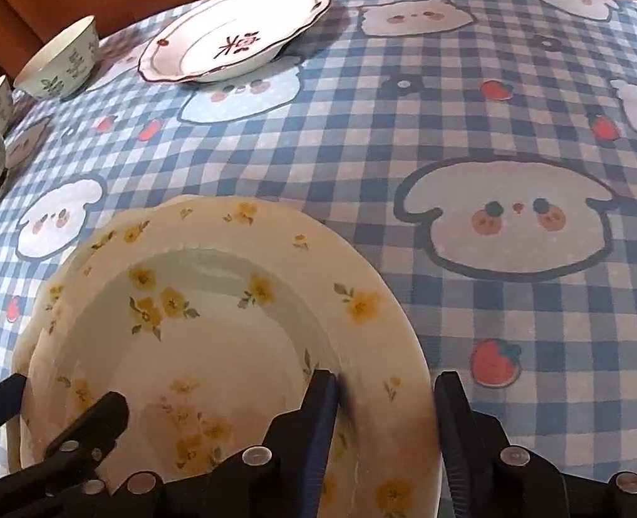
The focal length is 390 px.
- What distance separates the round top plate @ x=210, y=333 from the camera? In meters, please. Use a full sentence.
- The camera sees the round top plate @ x=210, y=333 at a depth of 0.165 m.
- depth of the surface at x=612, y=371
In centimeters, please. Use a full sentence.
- The distance from the camera to the surface at x=612, y=371 is 13.3 cm.
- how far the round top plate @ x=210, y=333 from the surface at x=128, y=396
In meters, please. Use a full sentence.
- The segment joining the round top plate @ x=210, y=333 and the surface at x=128, y=396 has a length of 0.055 m.
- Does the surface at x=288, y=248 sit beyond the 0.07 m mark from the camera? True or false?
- true
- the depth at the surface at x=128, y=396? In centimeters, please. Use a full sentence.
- From where the picture was taken, the surface at x=128, y=396 is about 16.1 cm away.
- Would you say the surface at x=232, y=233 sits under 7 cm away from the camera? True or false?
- false
